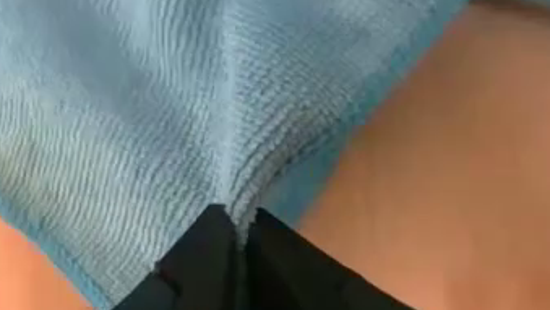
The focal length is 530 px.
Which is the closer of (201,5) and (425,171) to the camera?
(201,5)

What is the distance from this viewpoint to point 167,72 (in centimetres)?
11.7

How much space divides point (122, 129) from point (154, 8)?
29mm

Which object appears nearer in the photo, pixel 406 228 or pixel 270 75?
pixel 270 75

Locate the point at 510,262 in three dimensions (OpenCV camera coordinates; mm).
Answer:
(57, 26, 142)

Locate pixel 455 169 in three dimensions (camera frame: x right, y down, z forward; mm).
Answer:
(44, 3, 141)

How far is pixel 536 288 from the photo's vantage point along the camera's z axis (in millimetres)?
143

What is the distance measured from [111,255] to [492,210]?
0.095 m

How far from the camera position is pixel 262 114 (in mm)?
108

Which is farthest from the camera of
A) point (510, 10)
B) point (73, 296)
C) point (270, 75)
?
point (73, 296)

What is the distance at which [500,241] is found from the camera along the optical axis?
142 millimetres

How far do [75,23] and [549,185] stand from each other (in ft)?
0.398

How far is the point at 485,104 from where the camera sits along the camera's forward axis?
0.138m

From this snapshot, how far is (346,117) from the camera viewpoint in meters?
0.113

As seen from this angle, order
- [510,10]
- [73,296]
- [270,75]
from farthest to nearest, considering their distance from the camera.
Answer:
[73,296], [510,10], [270,75]

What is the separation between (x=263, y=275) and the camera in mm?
83

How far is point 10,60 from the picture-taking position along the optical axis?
12.3 centimetres

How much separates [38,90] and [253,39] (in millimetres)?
56

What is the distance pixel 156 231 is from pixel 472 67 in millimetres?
87

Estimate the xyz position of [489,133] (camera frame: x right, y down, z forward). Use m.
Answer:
(0.051, -0.005, 0.139)

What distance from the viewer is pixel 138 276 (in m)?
0.123

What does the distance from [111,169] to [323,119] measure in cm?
5.0
